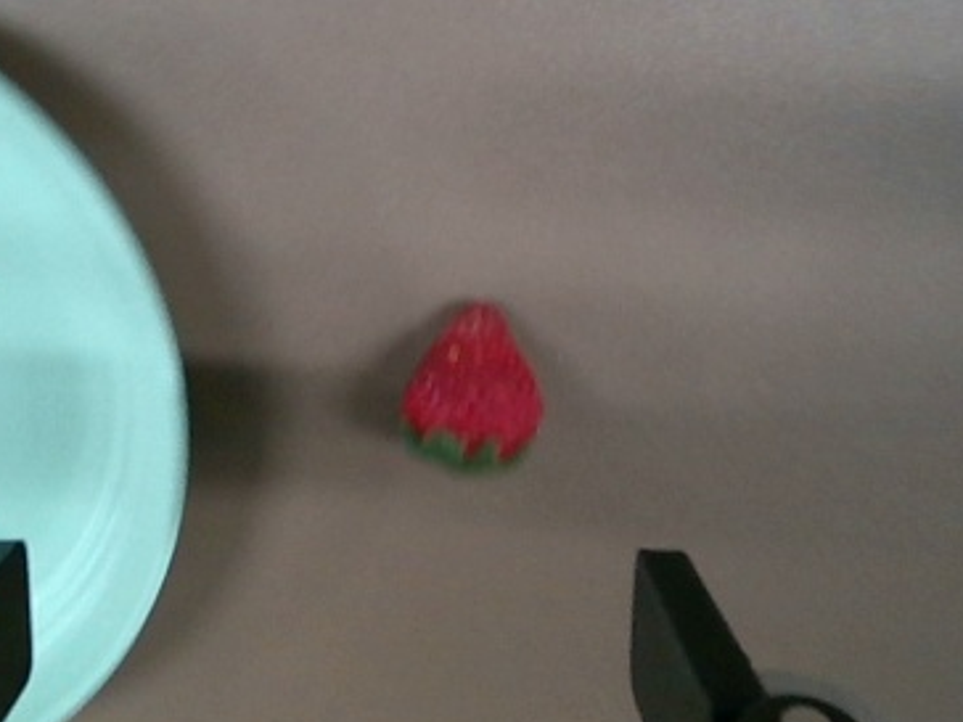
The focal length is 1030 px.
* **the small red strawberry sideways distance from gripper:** right by 1 in
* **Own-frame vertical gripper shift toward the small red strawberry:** up
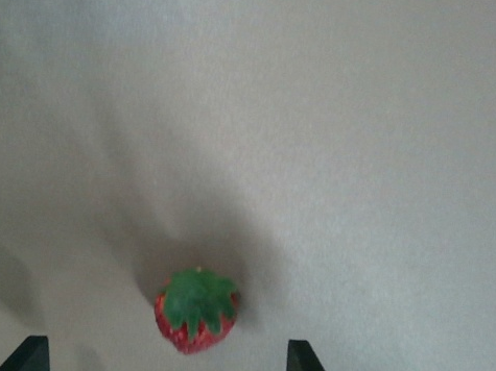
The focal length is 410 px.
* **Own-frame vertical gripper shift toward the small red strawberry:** up
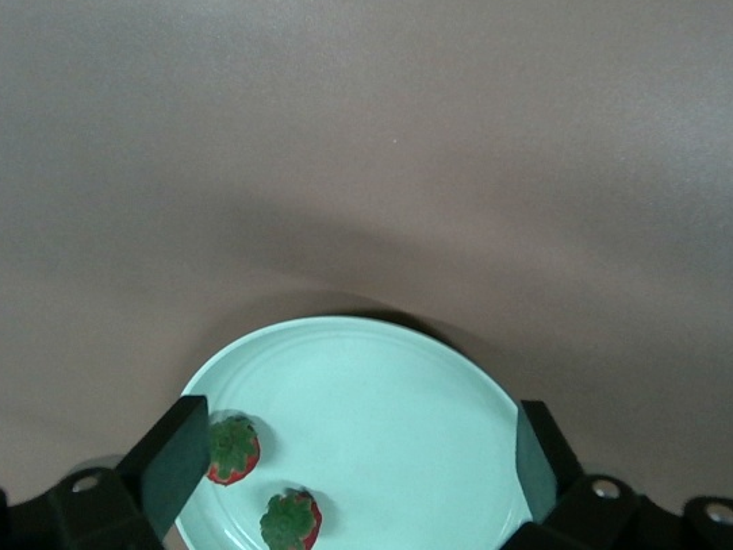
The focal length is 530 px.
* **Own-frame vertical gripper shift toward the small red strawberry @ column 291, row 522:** down
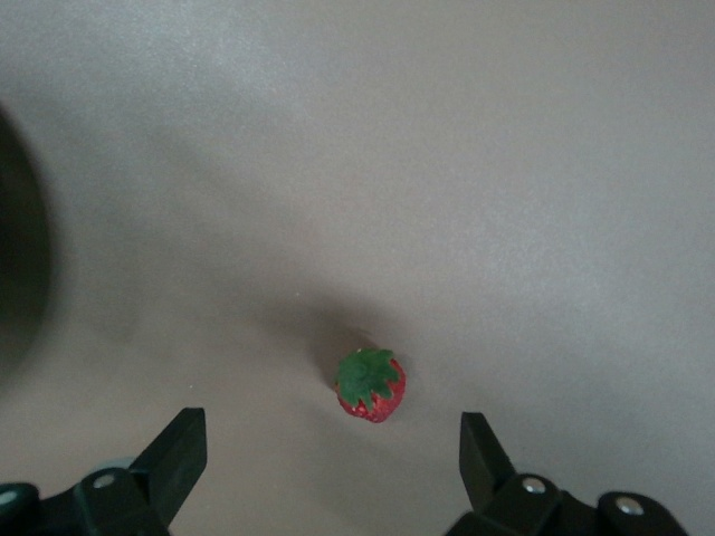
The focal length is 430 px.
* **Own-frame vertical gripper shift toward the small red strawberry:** up
